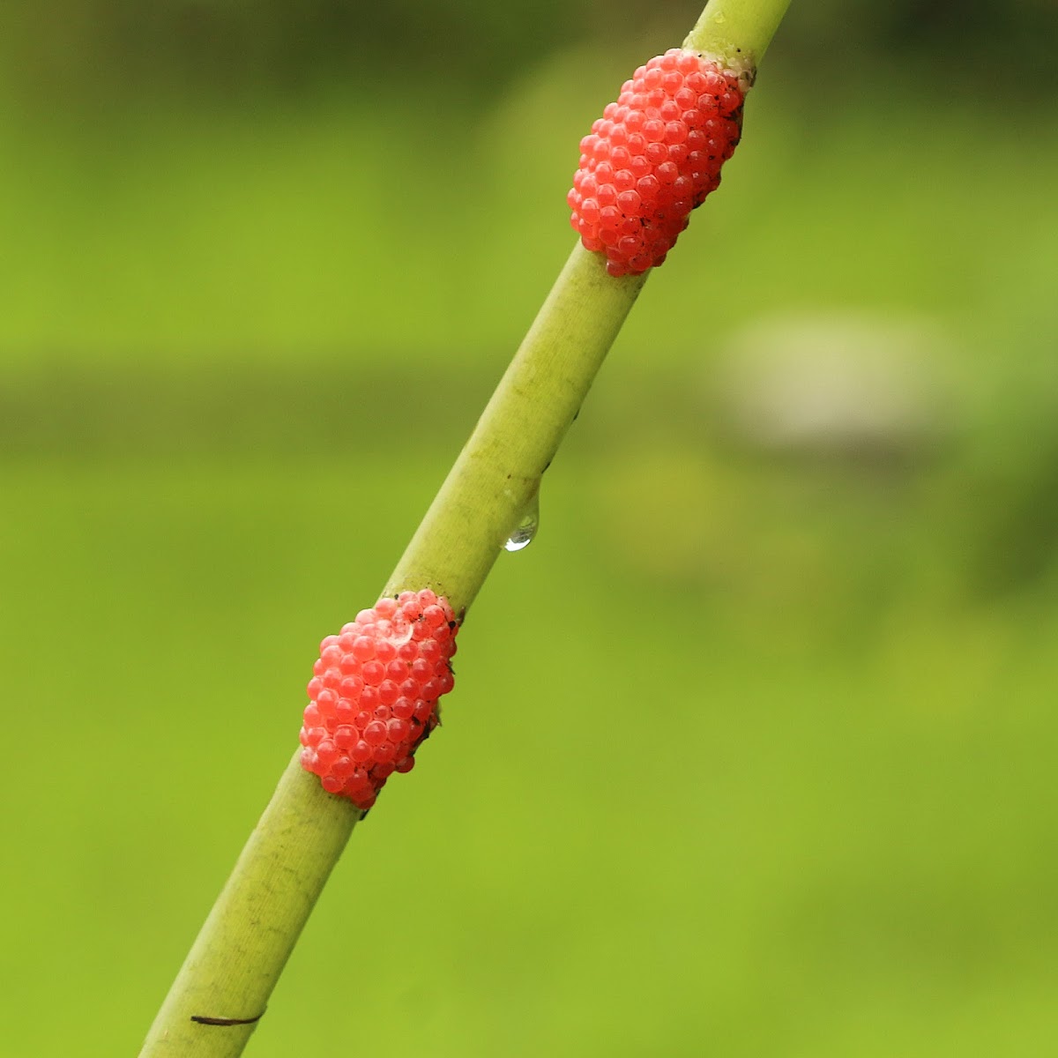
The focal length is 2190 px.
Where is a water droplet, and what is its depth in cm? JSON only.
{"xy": [525, 525], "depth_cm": 28.9}
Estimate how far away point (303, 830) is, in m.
0.274
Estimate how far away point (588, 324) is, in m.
0.270
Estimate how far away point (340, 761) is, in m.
0.272
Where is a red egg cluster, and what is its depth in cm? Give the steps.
Position in the image: (655, 158)
Edge pixels: (607, 268), (710, 60)
Span in pixels = sqrt((710 - 607)^2 + (268 - 60)^2) = 232 px
Actual span: about 3.0 cm
Depth = focal length * actual span / span in pixels = 2190 * 3.0 / 232 = 28.3 cm
